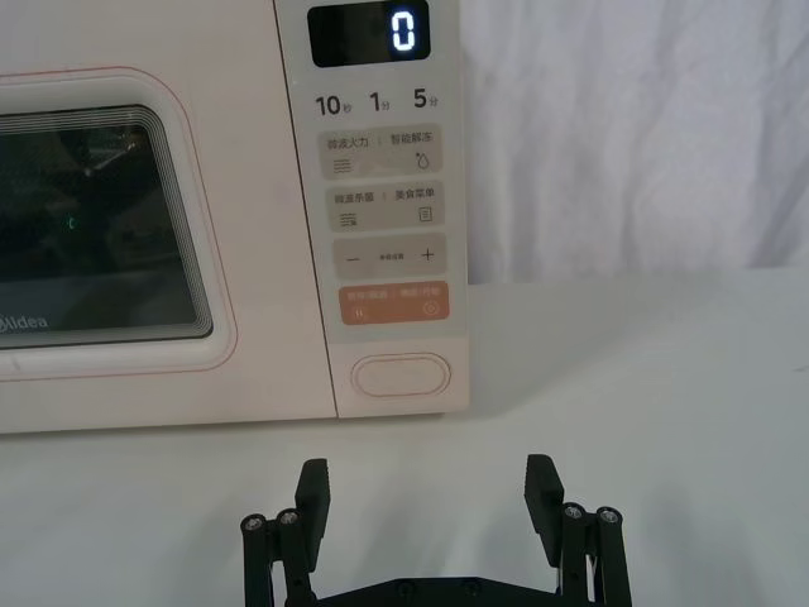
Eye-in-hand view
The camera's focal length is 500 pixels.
Give an estimate of the overall length of the button at pixel [401, 376]. 2.2 in
depth from camera for the orange key at pixel [395, 304] 10.7 in
From end to end, how long is the orange key at pixel [395, 304]? 2.3 in
How far apart are the orange key at pixel [395, 304] and the button at pixel [401, 376] in real space, point to point? 1.8 in
